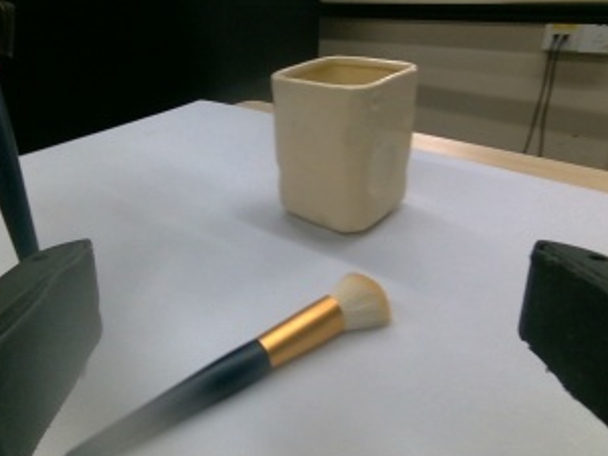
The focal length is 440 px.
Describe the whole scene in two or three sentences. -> A makeup brush with a dark handle and a cream-coloured, square-sided cup sit on a pale tabletop. Dark gripper fingers show at the left and right edges. Behind the table are a dark area on the left and a beige wall with cables hanging from a socket on the right.
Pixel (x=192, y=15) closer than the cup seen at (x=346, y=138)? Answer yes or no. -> no
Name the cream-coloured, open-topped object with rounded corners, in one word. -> Cup
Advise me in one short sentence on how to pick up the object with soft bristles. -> Grip it gently by the handle so that the bristles aren't crushed.
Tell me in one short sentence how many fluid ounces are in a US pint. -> There are 16 US fluid ounces in a US pint.
